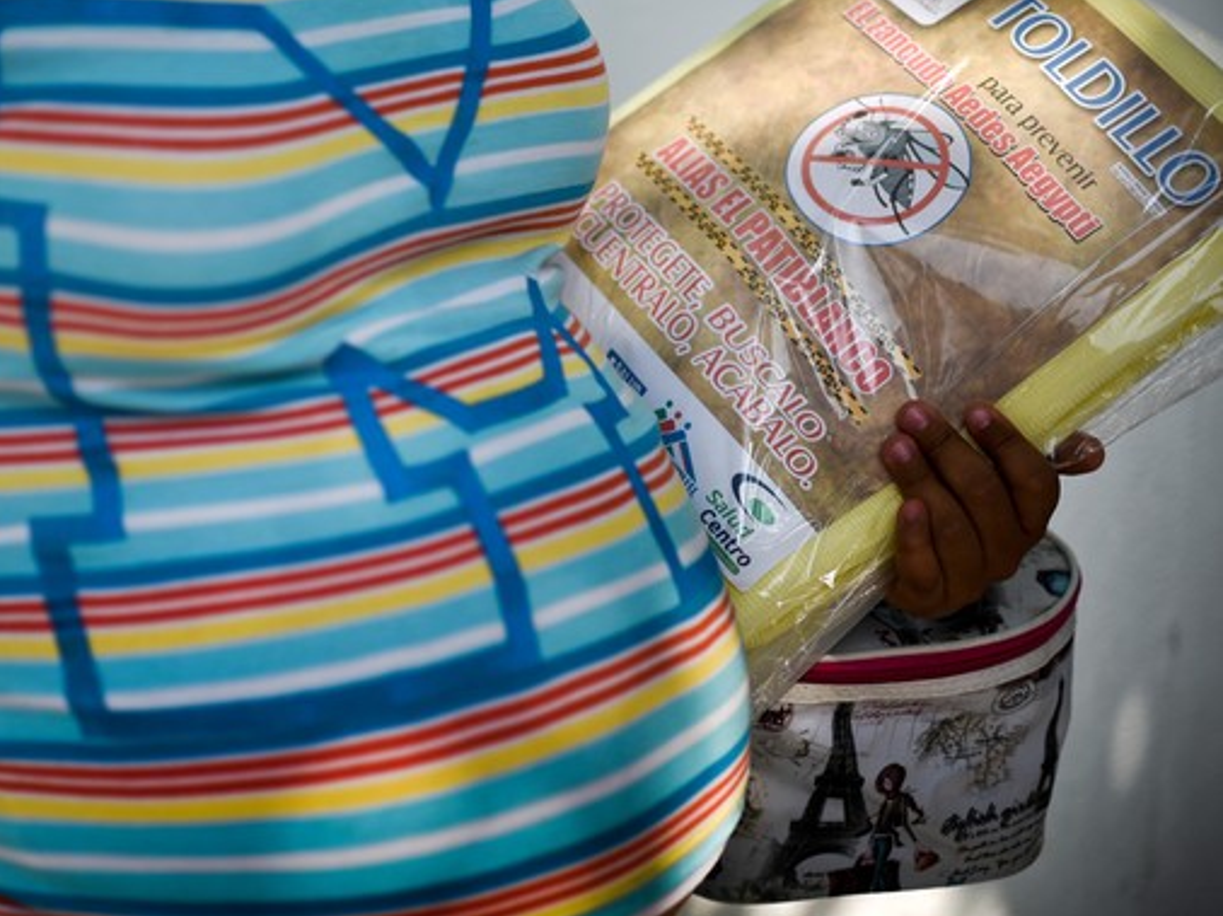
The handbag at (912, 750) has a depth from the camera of 46.9 inches.
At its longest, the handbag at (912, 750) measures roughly 7.5 inches.
